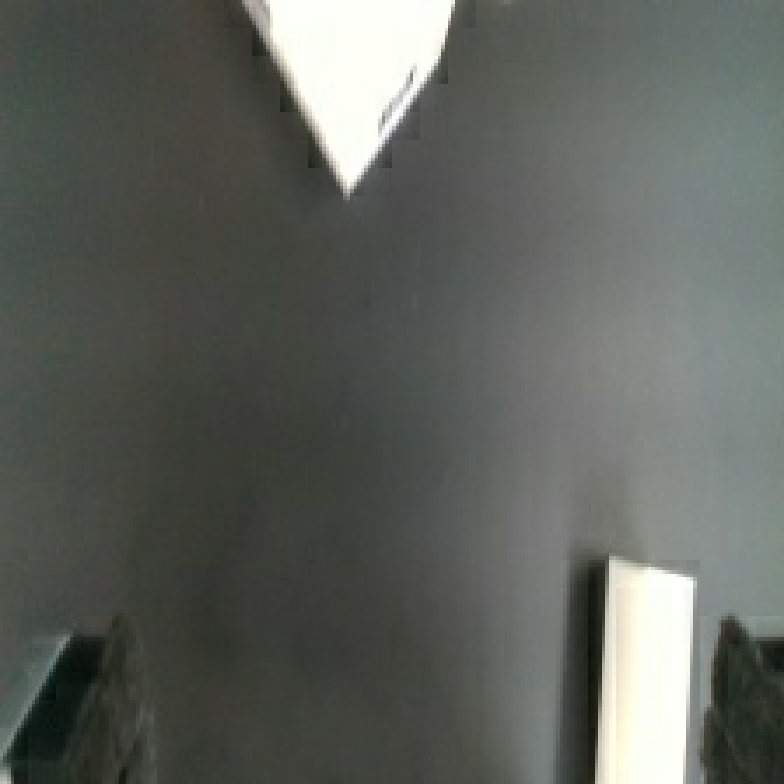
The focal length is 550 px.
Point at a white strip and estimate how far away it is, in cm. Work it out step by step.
Pixel: (649, 666)
Edge pixels: (599, 669), (687, 674)
Span in the image = √((687 - 599)² + (674 - 669)²) = 88 px
Real span ≈ 3.4 cm
Distance from the camera = focal length × real span / span in the image = 550 × 3.4 / 88 = 21.2 cm
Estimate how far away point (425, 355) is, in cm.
24.2
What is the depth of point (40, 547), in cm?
21.7
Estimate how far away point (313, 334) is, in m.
0.24
